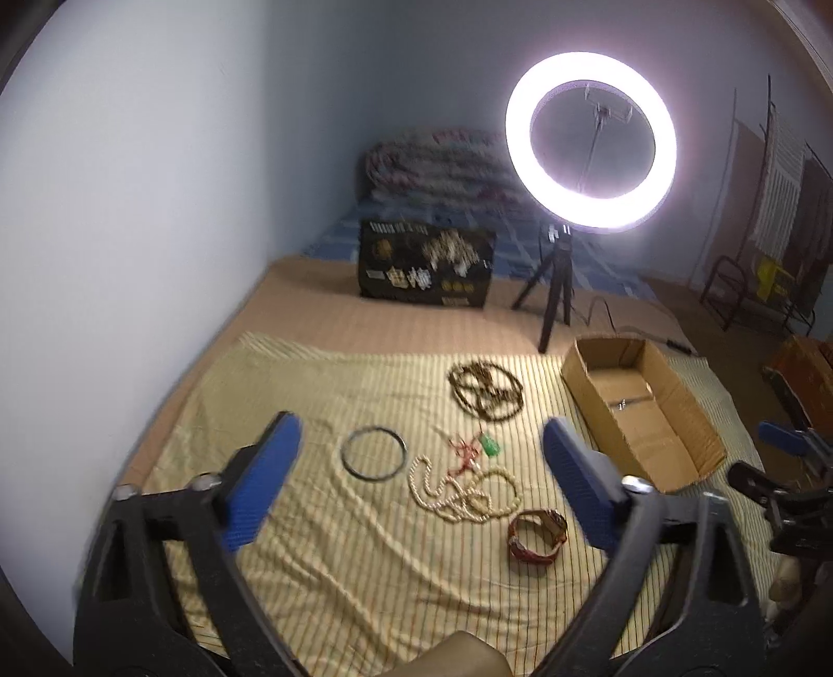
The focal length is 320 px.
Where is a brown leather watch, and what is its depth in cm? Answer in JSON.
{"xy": [551, 520], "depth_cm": 25.8}
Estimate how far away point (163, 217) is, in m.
0.312
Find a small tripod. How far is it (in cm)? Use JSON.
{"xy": [559, 257], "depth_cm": 46.9}
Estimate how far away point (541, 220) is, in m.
1.202
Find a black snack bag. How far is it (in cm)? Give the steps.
Location: (412, 262)
Endpoints: (359, 257), (492, 269)
Size in pixels = sqrt((492 - 359)^2 + (269 - 257)^2) = 134 px
Real size ≈ 23.4 cm
Depth = focal length * real size / size in pixels = 320 * 23.4 / 134 = 55.9 cm
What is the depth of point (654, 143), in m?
0.297
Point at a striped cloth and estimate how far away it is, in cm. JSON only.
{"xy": [363, 579], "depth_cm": 22.0}
